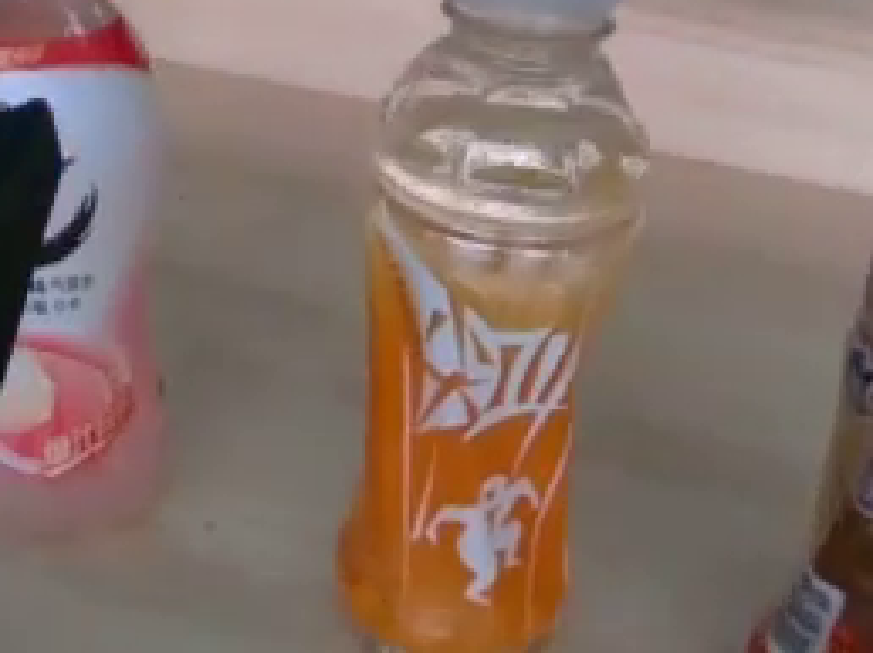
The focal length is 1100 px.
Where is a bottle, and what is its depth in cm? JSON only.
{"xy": [509, 133], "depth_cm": 24.9}
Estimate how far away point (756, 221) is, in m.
0.536
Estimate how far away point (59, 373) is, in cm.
32.1
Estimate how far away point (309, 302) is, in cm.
45.1
